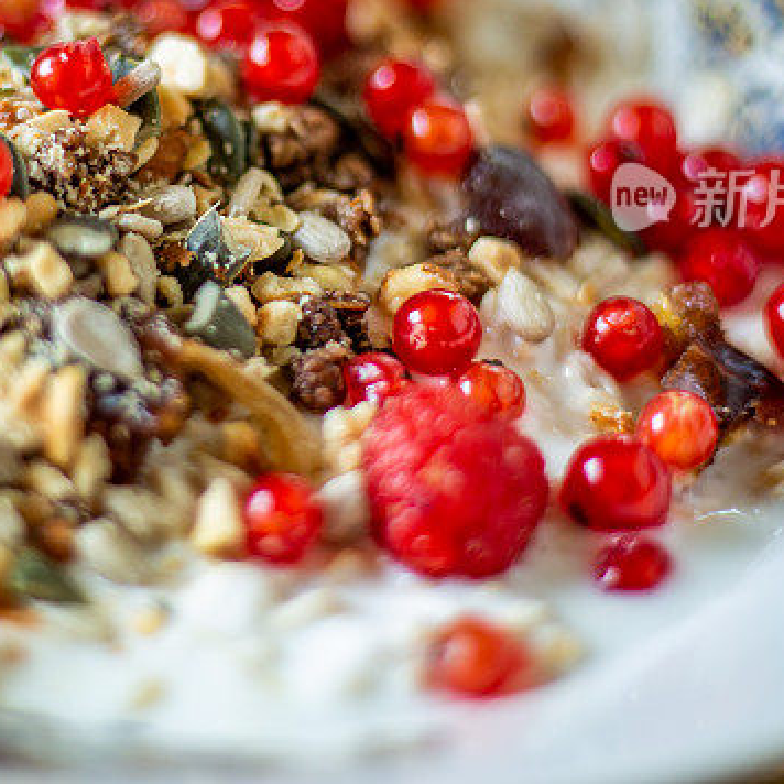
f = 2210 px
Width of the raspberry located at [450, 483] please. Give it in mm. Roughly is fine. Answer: 19
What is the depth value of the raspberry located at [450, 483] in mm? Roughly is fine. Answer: 197
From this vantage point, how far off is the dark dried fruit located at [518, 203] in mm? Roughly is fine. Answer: 233
